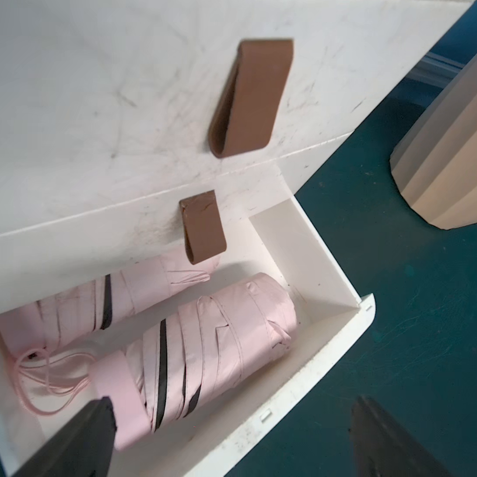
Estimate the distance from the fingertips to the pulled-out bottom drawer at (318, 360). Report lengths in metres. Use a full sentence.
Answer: Distance from the claw tips to the pulled-out bottom drawer at (318, 360) is estimated at 0.121 m.
